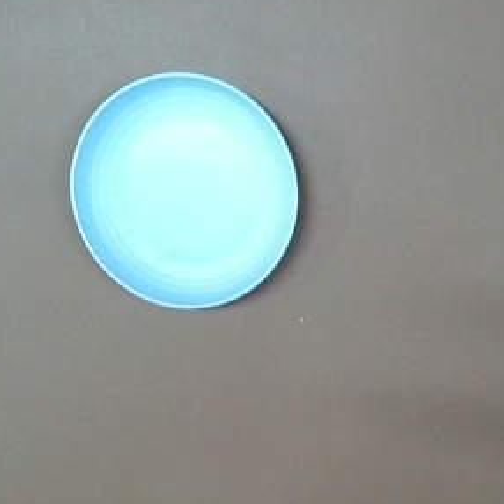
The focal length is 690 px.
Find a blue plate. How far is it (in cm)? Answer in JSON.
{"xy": [182, 166], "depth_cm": 59.9}
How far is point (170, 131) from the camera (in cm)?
59.2
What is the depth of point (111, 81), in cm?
59.1
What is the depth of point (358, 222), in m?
0.61
